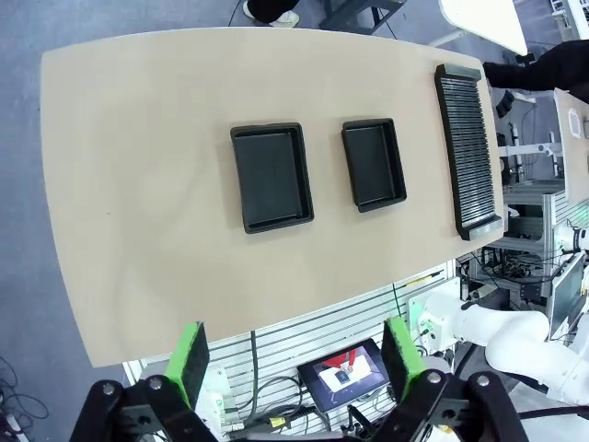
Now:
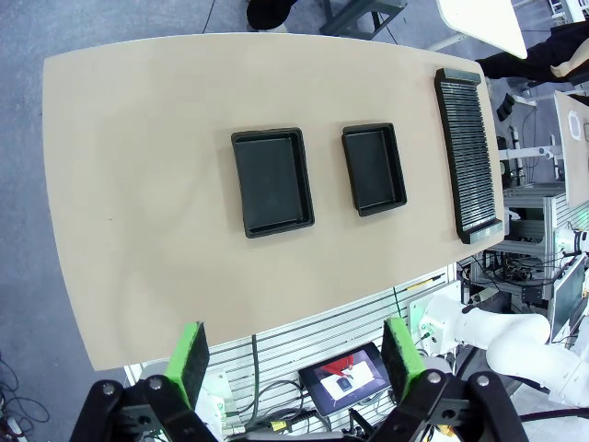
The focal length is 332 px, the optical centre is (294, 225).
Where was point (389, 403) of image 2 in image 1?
[388, 400]
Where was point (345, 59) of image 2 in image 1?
[345, 54]
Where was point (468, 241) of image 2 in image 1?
[468, 238]
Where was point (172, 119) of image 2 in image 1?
[171, 114]
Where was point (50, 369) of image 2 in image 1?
[48, 366]
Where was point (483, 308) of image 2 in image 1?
[482, 304]
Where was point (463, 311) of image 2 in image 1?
[462, 308]
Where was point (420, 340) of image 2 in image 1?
[419, 336]
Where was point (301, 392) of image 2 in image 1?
[300, 389]
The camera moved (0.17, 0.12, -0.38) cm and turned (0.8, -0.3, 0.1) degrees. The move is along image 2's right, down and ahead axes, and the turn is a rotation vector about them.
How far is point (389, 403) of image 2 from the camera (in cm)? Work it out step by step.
Match in image 1: (388, 400)
Lens distortion: too large to triangulate
Depth by eye: about 97.6 cm
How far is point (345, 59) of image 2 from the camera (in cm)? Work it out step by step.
Match in image 1: (345, 54)
Lens distortion: too large to triangulate
Depth by eye: about 67.9 cm
